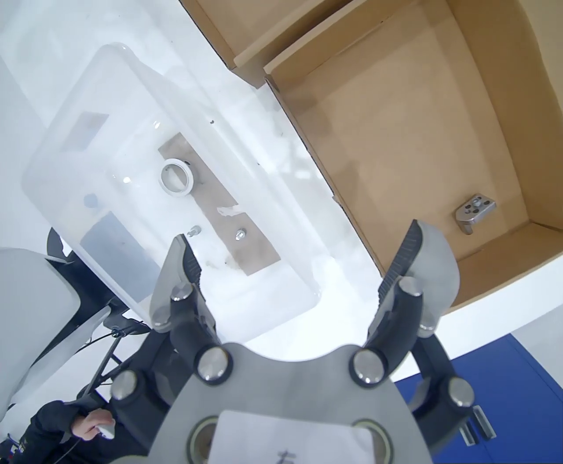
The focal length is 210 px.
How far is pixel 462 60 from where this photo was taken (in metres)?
0.218

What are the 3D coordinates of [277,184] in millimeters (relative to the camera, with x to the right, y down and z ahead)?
(-18, -46, 277)

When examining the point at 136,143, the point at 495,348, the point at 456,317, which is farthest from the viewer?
the point at 495,348

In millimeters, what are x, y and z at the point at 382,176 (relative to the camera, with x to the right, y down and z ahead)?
(112, -53, 260)

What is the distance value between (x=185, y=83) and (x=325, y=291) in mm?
338

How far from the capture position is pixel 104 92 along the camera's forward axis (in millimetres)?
179

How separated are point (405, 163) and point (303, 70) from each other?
0.157m

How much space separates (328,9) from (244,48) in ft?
0.336

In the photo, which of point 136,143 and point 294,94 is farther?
point 136,143

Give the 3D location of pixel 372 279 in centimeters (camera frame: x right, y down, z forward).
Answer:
(12.0, 8.8, 31.2)

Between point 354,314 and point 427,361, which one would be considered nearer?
point 427,361

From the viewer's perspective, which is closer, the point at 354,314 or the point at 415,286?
the point at 415,286

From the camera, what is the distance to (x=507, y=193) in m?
0.259

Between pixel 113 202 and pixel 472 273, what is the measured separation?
50.2 centimetres

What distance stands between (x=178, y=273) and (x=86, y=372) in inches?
82.56

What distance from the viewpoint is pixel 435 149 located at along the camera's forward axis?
24.8 cm

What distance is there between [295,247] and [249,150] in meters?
0.146

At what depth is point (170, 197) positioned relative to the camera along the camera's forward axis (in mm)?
289

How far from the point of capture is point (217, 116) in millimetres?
255

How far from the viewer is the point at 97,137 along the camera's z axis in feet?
0.739

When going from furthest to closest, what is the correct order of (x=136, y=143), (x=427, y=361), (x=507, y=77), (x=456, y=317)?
(x=456, y=317)
(x=136, y=143)
(x=507, y=77)
(x=427, y=361)

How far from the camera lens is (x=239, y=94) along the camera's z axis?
0.809 ft

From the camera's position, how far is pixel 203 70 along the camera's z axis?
0.240 meters
